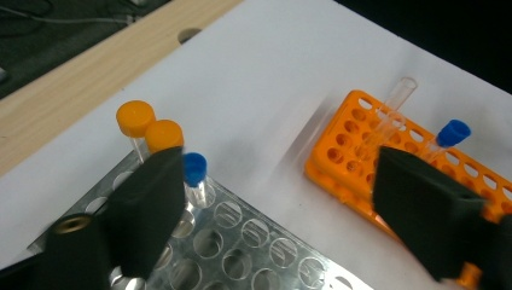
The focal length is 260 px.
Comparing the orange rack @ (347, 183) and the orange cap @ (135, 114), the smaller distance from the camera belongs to the orange cap.
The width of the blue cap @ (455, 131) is 15 millimeters.
